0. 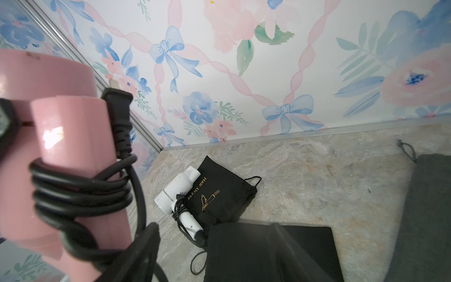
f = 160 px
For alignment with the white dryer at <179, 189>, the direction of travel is left.
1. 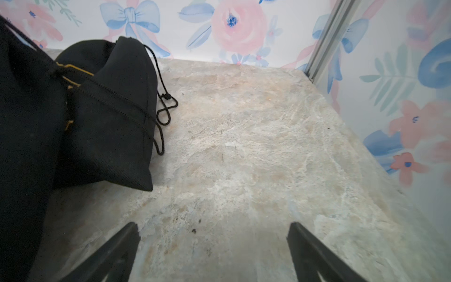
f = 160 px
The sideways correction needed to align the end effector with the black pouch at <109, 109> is 11 centimetres left.
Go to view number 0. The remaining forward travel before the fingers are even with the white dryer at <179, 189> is 33 centimetres.
